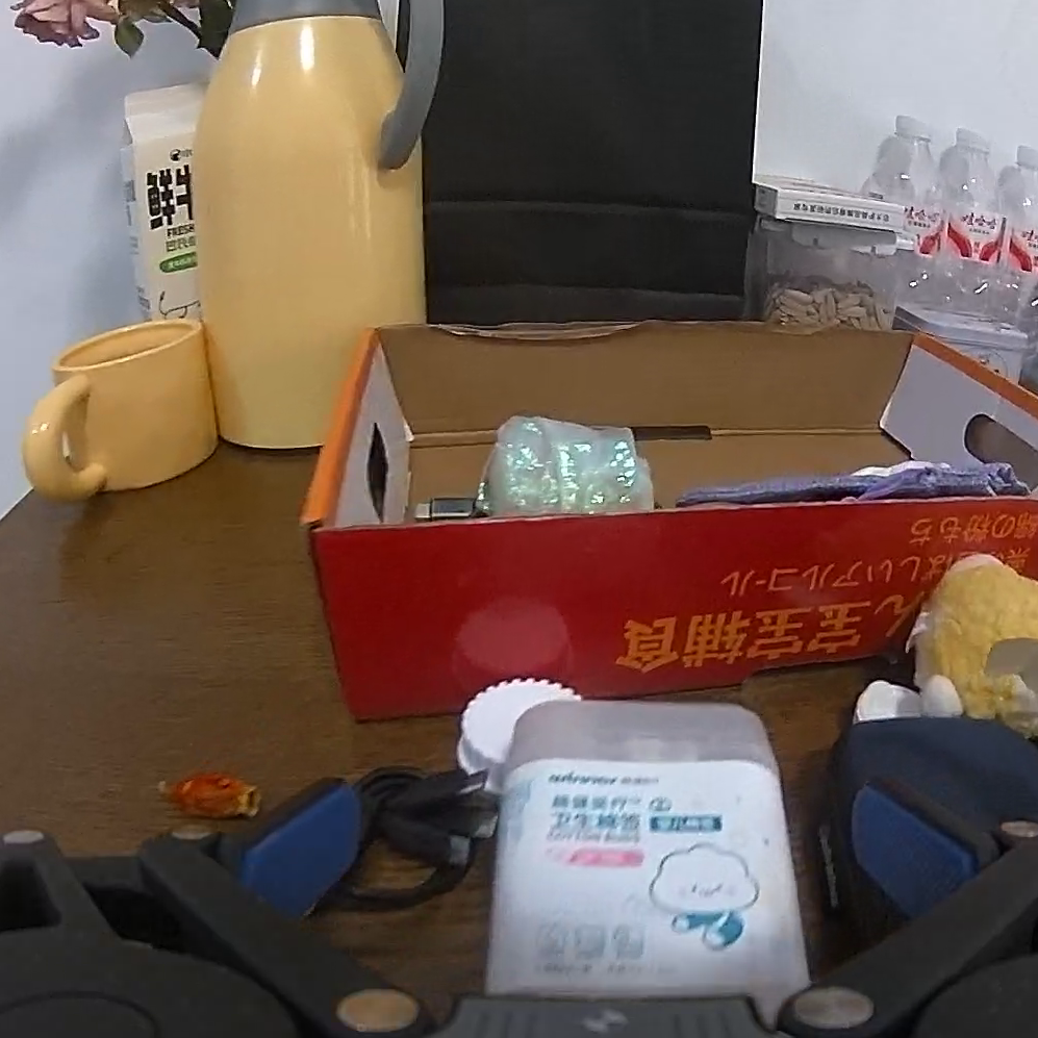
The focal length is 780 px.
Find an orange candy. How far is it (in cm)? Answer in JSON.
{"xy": [208, 792], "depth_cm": 19.5}
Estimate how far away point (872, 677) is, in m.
0.269
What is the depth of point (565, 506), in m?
0.275
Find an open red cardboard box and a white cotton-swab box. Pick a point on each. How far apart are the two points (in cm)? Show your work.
Open red cardboard box: at (718, 615), depth ≈ 24.1 cm
White cotton-swab box: at (644, 835), depth ≈ 15.5 cm
Gap across the image ≈ 5.1 cm
Depth gap = 24.1 - 15.5 = 8.6 cm
Straight-line distance = sqrt(gap across the image^2 + depth gap^2) = sqrt(5.1^2 + 8.6^2) = 10.0 cm
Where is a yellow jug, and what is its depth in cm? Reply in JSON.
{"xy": [312, 243], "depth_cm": 36.4}
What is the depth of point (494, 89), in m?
0.454
